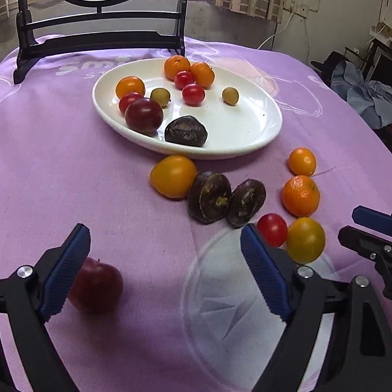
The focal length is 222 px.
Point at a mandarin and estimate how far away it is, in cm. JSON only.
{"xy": [300, 196], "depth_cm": 18.2}
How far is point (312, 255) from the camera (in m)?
0.14
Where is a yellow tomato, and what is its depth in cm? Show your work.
Pixel: (173, 176)
Opposite edges: (163, 196), (181, 155)
Size in the image = √((181 − 163)² + (196 − 155)²) = 45 px
Real size ≈ 3.8 cm
Distance = focal length × real size ÷ size in the image = 222 × 3.8 ÷ 45 = 18.7 cm
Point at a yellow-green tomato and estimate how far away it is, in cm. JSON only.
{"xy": [305, 239], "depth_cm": 14.6}
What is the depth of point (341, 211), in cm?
20.0
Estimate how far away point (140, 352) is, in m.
0.11
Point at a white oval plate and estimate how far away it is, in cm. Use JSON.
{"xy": [254, 126], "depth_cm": 27.9}
